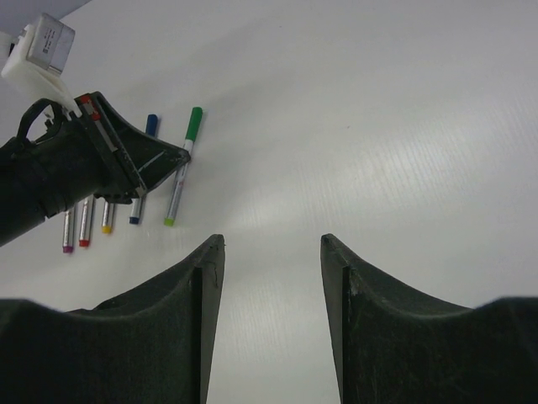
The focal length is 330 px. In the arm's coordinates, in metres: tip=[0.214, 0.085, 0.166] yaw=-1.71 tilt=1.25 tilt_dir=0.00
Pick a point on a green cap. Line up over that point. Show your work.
Green cap: at (195, 121)
Going straight down, the gripper lands at: (344, 278)
Error right in the picture ≈ -0.158 m
Error up in the picture ≈ 0.188 m
Picture right, in the arm's axes = (cos(yaw), sin(yaw)) = (cos(-1.71), sin(-1.71)) = (-0.139, -0.990)
Picture up, in the arm's axes = (-sin(yaw), cos(yaw)) = (0.990, -0.139)
Move = error right × picture right + error up × picture up = -0.158 × (-0.139, -0.990) + 0.188 × (0.990, -0.139) = (0.208, 0.130) m
Target = tip + move = (0.214, 0.085) + (0.208, 0.130) = (0.422, 0.215) m
Distance to move = √(0.208² + 0.130²) = 0.245 m
Lined up before the move (within 0.02 m)? 0.245 ≥ 0.02, so no
